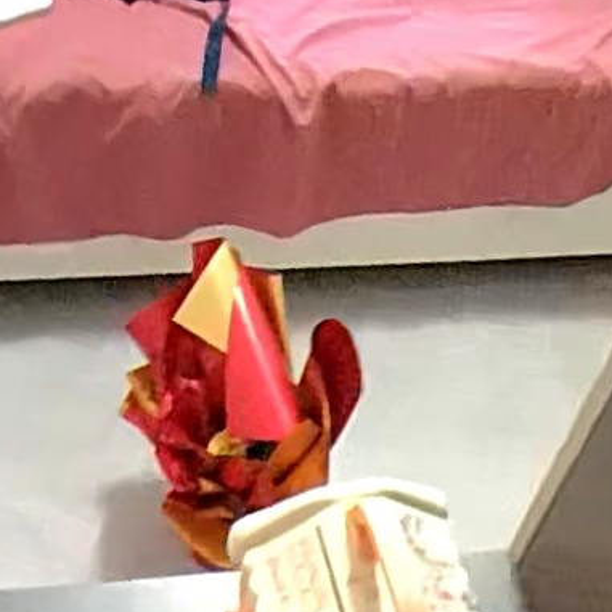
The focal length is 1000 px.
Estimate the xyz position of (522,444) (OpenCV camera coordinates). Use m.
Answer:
(0.368, 0.237, 1.724)

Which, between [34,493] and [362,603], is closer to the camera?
[362,603]

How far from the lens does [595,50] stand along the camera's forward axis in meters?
1.470

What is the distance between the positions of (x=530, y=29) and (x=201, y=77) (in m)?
0.480

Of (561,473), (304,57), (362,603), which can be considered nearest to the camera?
(362,603)

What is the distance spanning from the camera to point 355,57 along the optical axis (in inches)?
57.23

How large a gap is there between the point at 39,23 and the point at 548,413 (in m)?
1.039

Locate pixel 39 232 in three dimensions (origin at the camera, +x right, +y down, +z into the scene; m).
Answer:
(-0.416, -0.114, 1.556)

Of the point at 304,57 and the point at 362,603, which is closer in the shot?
the point at 362,603

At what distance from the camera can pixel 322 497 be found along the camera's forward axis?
58.4cm

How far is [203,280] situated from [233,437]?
0.660 ft

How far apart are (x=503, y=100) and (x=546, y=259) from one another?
337mm

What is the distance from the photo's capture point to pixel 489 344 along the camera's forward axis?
1745 millimetres

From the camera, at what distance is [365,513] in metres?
0.543

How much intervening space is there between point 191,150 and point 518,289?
23.43 inches

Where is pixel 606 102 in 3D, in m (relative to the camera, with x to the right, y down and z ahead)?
(0.436, -0.294, 1.532)

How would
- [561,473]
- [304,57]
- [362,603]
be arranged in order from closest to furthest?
1. [362,603]
2. [561,473]
3. [304,57]

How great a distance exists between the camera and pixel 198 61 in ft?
4.965

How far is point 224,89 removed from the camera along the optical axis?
153.8 cm

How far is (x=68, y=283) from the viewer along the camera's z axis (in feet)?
5.297

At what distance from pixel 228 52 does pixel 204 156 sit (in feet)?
0.595

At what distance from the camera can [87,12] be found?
5.034ft
